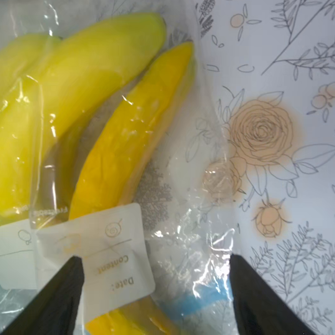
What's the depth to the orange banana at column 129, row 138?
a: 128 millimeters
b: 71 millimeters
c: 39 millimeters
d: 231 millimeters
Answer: a
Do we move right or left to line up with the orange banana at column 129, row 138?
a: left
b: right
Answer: a
